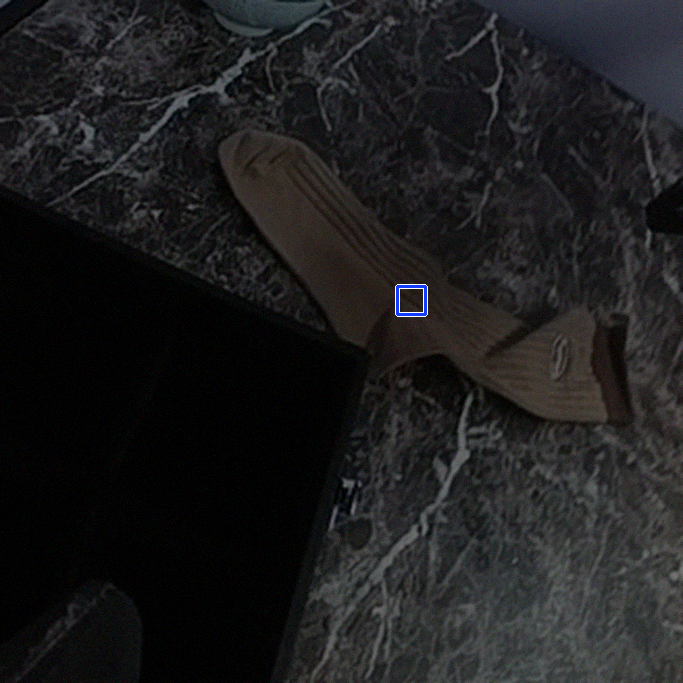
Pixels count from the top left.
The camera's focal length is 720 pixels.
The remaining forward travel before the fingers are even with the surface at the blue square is 0.303 m.
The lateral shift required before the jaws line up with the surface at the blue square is 0.006 m left.
